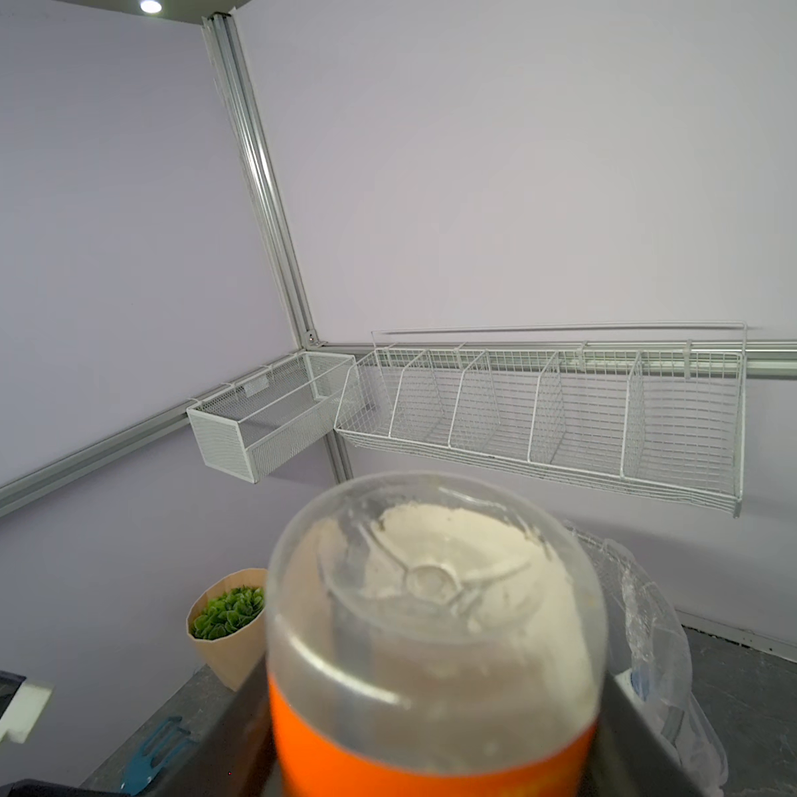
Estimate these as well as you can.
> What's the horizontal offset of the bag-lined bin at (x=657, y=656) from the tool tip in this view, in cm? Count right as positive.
+18.0
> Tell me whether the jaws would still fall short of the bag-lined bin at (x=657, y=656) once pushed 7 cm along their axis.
yes
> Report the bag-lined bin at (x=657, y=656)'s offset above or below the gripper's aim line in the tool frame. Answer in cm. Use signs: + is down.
+24.0
